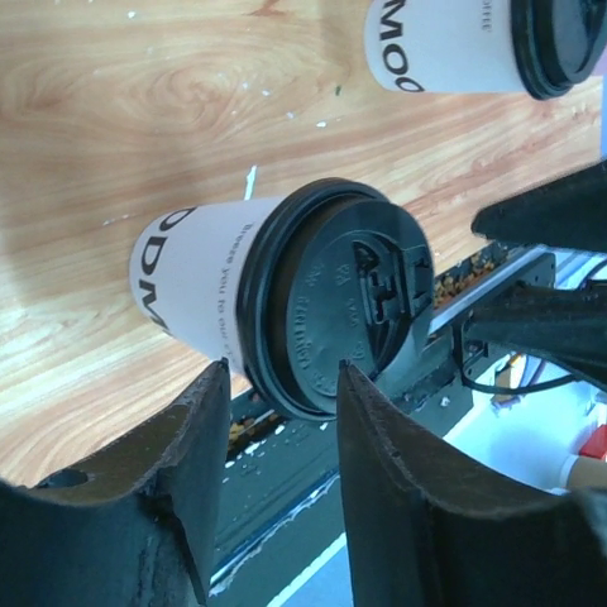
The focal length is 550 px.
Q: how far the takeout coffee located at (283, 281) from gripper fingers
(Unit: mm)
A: 35 mm
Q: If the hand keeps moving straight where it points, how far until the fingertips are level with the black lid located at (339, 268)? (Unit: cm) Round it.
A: 5 cm
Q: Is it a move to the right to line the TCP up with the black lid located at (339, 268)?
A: Yes
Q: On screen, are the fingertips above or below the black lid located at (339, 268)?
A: Below
